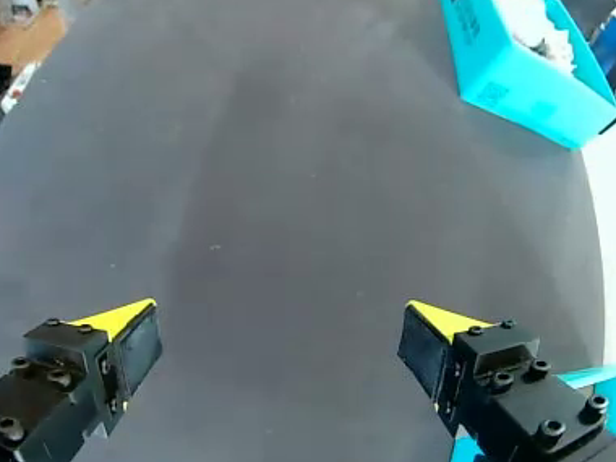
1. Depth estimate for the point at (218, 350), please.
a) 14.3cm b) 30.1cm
b
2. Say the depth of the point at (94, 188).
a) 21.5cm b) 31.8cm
b
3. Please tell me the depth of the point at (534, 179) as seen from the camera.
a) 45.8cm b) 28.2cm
a
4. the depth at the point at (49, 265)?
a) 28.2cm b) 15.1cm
a
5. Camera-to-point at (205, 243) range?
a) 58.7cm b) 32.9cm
b
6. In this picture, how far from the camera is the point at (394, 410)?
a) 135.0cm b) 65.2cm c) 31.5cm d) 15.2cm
c
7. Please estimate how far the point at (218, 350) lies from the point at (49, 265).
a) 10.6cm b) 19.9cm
b
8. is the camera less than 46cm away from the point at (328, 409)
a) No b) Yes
b
